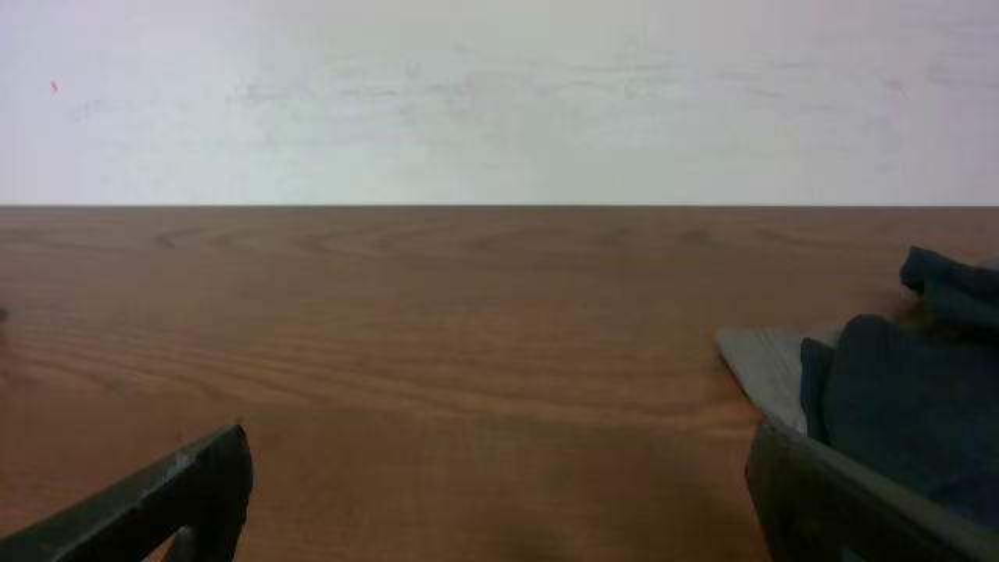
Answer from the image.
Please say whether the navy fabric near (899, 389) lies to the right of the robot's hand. yep
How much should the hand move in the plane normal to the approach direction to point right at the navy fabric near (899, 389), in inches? 9.6 inches to the right and 4.6 inches down
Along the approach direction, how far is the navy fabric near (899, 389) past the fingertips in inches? roughly 7.0 inches
